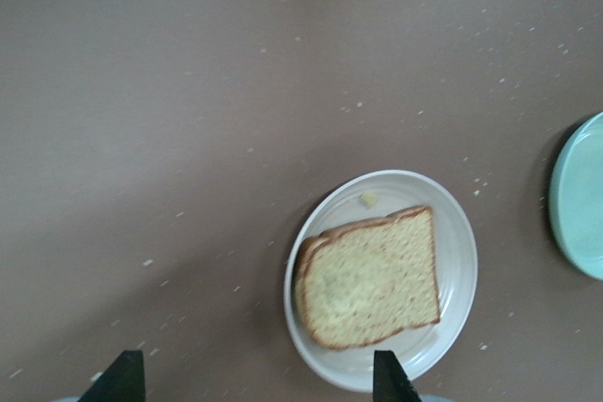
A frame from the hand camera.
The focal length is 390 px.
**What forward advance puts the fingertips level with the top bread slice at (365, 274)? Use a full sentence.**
The approach depth from the fingertips to the top bread slice at (365, 274) is about 0.177 m.

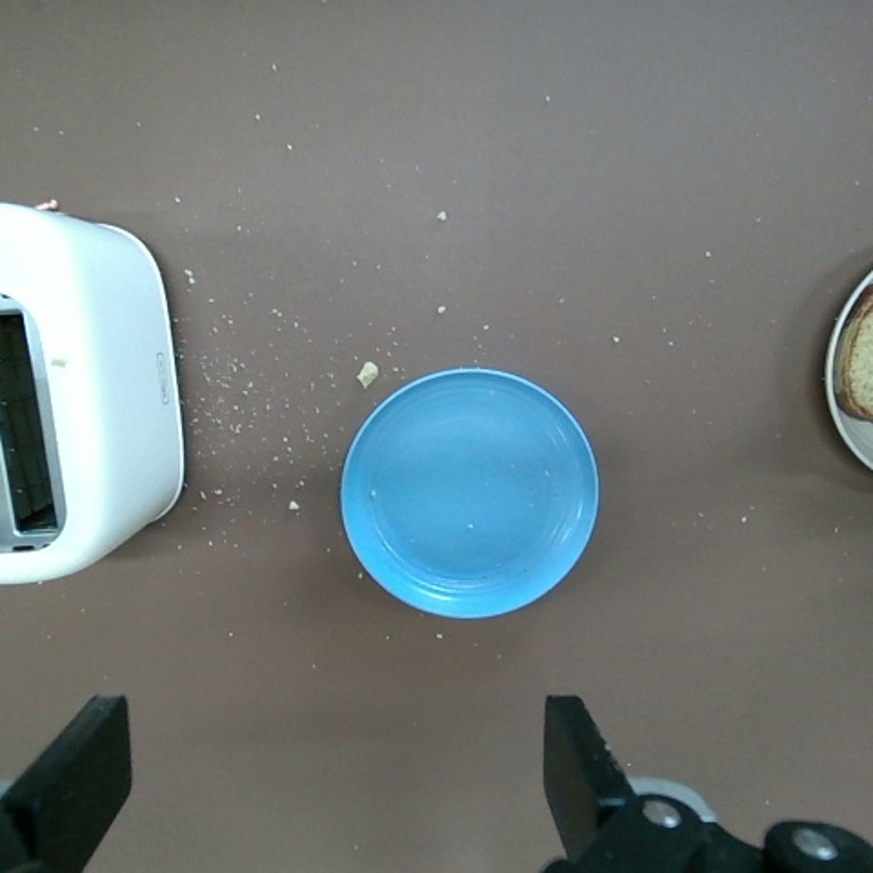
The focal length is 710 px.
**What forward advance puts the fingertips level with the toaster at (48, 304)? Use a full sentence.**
The approach depth from the fingertips to the toaster at (48, 304) is about 0.233 m.

